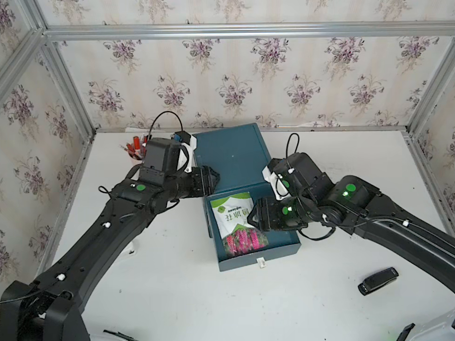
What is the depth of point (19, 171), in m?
0.885
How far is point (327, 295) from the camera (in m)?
0.861
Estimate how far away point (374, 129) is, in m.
1.262
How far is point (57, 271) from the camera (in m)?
0.443
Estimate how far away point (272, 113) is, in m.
1.229
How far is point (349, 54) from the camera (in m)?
1.065
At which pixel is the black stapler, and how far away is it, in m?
(384, 277), 0.837 m
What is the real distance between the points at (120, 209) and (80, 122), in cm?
77.9
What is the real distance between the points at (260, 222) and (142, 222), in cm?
23.1
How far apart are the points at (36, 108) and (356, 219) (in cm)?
90.5
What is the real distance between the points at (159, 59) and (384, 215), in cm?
82.2
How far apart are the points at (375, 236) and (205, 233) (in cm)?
43.0
